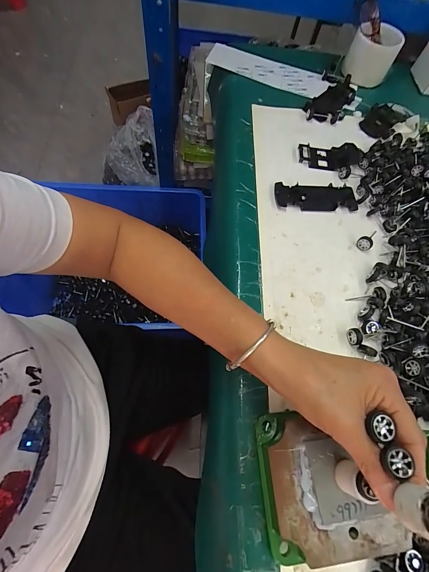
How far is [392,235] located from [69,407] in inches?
19.17

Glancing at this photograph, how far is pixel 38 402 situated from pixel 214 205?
89.8 centimetres

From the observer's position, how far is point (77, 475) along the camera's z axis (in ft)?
1.172

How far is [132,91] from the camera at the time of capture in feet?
4.067

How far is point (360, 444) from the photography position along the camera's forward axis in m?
0.202

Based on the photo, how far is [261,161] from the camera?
44.6 centimetres

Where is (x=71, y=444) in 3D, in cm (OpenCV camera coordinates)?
(-16.4, 18.0, 34.4)

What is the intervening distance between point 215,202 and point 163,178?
20.1 cm

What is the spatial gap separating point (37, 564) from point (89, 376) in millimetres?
196

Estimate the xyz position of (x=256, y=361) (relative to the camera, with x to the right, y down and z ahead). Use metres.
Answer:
(0.035, 0.062, 0.240)

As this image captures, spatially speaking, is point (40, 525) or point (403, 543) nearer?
point (403, 543)

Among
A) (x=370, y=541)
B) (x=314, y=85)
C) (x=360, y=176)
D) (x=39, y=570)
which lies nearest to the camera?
(x=370, y=541)

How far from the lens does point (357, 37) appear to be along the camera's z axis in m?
0.499

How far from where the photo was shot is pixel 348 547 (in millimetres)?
250

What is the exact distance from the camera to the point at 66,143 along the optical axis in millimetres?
1615

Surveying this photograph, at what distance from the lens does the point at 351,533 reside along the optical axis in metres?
0.255

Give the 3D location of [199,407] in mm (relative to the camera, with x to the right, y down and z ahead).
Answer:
(-28, 226, 556)

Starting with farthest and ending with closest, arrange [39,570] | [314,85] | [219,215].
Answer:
1. [219,215]
2. [314,85]
3. [39,570]

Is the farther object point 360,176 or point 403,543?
point 360,176

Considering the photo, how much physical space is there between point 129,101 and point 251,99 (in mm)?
958

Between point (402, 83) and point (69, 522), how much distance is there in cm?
91.6

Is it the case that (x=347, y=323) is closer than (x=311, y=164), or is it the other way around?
(x=347, y=323)

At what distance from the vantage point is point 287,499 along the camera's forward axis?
0.259 m
